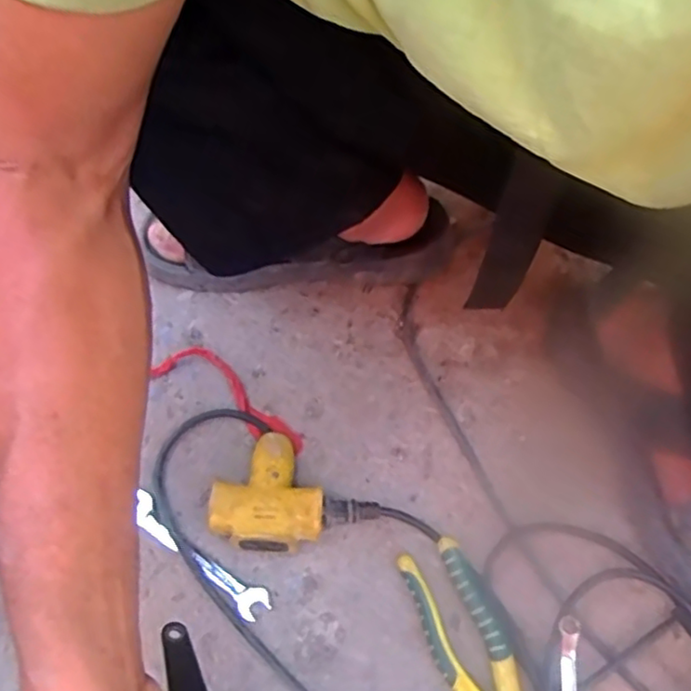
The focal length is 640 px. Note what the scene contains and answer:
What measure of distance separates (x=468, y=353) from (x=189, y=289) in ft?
0.863

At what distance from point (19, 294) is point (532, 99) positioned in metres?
0.226

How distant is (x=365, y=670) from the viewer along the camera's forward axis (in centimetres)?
44.7

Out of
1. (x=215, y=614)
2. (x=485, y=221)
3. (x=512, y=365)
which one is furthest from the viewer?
(x=485, y=221)

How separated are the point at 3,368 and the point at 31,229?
0.200 feet

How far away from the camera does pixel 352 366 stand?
565 millimetres

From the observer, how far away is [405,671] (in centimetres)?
44.7

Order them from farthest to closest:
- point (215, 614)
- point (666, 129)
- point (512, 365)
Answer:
point (512, 365), point (215, 614), point (666, 129)

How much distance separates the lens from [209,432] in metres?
0.523

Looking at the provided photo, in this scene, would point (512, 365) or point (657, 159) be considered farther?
point (512, 365)

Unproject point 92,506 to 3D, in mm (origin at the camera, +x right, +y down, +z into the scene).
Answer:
(-112, 72, 278)

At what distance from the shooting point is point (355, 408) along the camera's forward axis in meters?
0.544

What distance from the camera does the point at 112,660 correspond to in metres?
0.265

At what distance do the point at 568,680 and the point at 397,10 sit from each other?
0.429 meters

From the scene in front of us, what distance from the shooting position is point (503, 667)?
435 mm

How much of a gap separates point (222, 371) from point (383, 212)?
195 millimetres

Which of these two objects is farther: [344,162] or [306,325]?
[306,325]

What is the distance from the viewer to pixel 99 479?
0.285 m

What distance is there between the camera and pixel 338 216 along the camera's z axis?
0.519m

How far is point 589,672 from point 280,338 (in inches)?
14.16

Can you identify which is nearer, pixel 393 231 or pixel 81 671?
pixel 81 671

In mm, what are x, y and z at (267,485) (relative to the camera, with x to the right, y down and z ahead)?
(-58, 105, 471)

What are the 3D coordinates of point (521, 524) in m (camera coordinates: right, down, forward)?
(0.142, 0.145, 0.511)
